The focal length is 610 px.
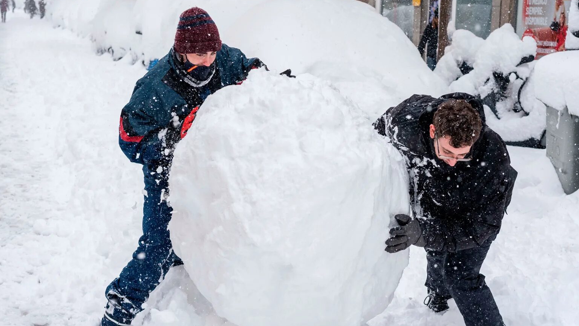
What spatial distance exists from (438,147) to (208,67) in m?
1.23

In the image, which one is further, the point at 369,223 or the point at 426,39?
the point at 426,39

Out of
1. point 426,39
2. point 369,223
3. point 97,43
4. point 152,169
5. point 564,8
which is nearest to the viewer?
point 369,223

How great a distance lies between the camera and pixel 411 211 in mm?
2954

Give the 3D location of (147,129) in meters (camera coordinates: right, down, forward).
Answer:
(-0.69, -0.16, 2.96)

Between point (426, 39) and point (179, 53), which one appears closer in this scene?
point (179, 53)

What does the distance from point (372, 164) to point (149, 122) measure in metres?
1.15

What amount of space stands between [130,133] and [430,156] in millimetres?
1453

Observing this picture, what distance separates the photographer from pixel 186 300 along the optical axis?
3.09 metres

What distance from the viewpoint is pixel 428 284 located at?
3.63 metres

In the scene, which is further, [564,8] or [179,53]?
[564,8]

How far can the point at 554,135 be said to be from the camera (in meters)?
5.94

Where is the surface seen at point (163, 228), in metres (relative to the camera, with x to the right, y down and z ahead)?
(-0.65, 0.34, 3.08)

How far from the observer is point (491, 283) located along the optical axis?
148 inches

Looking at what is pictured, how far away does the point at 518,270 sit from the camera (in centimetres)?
420

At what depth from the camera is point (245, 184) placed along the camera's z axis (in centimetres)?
245

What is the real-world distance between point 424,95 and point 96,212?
322cm

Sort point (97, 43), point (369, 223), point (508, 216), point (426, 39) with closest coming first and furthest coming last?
point (369, 223) → point (508, 216) → point (426, 39) → point (97, 43)

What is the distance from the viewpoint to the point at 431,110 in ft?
9.45

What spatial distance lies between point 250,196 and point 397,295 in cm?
180

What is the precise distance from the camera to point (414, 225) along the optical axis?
2648mm

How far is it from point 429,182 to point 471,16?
1072 cm

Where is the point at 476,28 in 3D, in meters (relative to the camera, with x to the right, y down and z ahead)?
(3.86, -2.78, 12.65)
